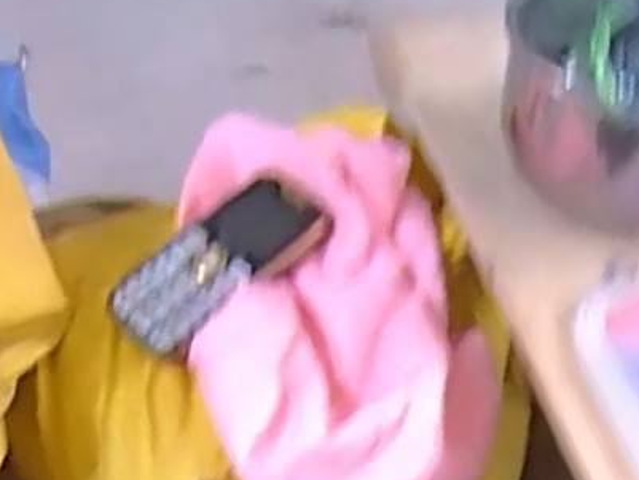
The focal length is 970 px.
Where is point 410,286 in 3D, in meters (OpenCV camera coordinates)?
(0.050, 0.026, 0.535)

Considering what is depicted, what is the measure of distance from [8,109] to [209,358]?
38.7 centimetres

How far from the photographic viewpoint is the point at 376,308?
0.53 metres

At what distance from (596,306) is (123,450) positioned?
0.25 m

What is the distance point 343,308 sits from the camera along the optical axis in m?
0.53

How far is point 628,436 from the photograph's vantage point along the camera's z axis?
403 millimetres

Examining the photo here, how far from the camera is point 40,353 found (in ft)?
1.70

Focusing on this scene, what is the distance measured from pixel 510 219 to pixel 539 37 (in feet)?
0.35

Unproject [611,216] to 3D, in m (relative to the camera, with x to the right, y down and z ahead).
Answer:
(0.153, -0.013, 0.502)

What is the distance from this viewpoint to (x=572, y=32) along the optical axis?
55.7 centimetres

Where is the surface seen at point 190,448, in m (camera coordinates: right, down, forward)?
(-0.064, 0.104, 0.484)

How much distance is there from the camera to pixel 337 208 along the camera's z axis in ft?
1.79

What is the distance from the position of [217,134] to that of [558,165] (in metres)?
0.21

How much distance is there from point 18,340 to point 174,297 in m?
0.09

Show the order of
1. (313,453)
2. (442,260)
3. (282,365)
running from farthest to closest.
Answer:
1. (442,260)
2. (282,365)
3. (313,453)

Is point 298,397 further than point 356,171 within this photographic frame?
No

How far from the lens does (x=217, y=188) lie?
1.864ft

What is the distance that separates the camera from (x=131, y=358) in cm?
51.3

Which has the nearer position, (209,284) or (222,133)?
(209,284)

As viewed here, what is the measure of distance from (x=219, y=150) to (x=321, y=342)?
0.467ft

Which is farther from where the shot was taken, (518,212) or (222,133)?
(222,133)

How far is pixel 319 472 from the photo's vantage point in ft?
1.48

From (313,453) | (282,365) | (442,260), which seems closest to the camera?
(313,453)
